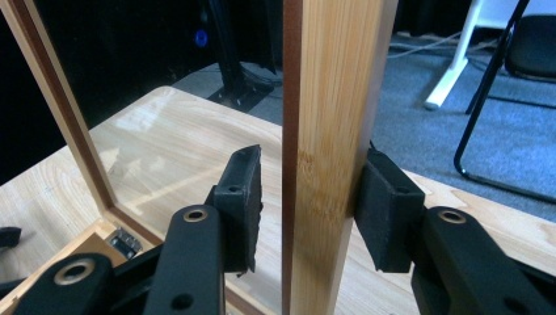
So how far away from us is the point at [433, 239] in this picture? 6.3 cm
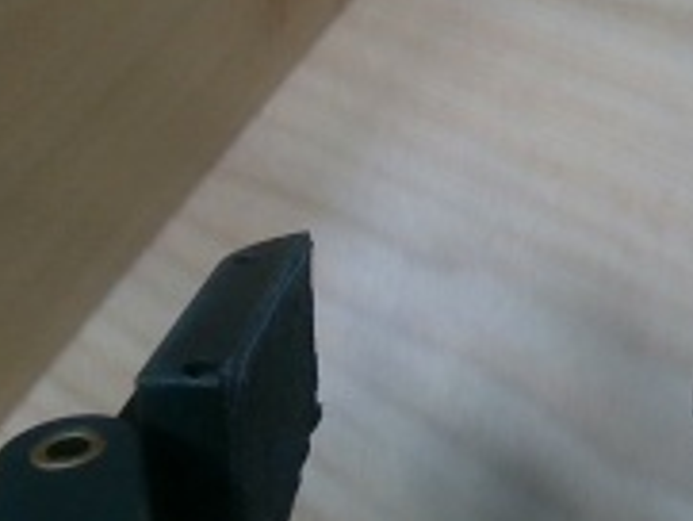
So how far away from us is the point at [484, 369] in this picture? 14.2 cm
